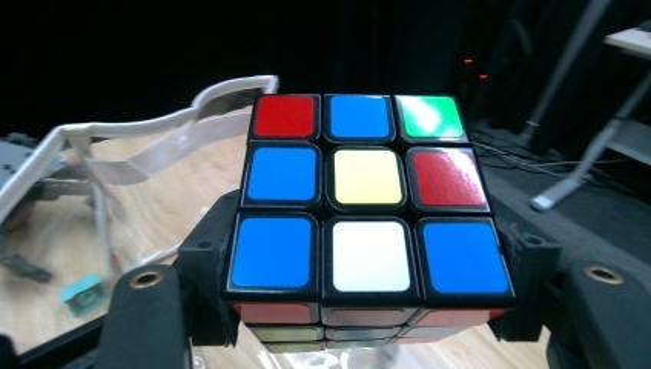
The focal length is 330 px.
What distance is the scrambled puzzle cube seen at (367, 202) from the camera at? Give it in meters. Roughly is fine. Somewhere near 0.07 m.
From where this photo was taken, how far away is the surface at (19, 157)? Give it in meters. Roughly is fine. About 0.31 m.
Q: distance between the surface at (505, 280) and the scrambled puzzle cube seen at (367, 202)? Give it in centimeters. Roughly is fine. About 3 cm apart.
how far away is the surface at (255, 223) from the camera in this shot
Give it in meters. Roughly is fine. About 0.07 m.
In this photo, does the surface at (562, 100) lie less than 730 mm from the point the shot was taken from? No
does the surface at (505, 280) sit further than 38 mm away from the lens Yes
